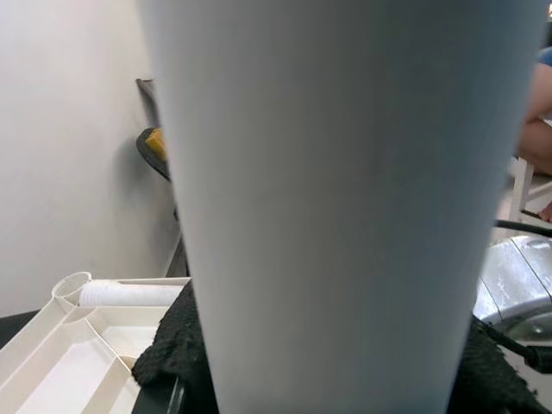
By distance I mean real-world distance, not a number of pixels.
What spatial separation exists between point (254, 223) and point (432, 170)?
0.02 metres

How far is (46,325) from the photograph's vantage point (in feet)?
1.47

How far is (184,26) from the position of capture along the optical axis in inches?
1.64

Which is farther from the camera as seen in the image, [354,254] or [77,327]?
[77,327]

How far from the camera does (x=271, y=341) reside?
55mm

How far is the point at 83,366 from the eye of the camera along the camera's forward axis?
1.346 ft

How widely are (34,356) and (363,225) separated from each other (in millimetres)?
511

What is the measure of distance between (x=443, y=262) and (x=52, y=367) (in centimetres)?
50.4

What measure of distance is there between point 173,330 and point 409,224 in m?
0.05

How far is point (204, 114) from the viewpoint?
4.5cm

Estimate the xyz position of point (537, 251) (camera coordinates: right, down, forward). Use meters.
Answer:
(0.158, 0.027, 0.211)

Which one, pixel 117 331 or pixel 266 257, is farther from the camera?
pixel 117 331

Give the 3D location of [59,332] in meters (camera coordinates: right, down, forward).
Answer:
(-0.279, 0.161, 0.448)

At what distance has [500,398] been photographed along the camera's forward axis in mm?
60

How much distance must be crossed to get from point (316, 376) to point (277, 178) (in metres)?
0.03

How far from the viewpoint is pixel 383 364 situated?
0.182 feet

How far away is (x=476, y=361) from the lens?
0.214ft

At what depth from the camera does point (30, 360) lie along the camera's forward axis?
1.354ft

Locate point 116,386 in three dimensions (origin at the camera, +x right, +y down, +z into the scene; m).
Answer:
(-0.168, 0.188, 0.365)

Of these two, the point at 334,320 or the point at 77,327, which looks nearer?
the point at 334,320
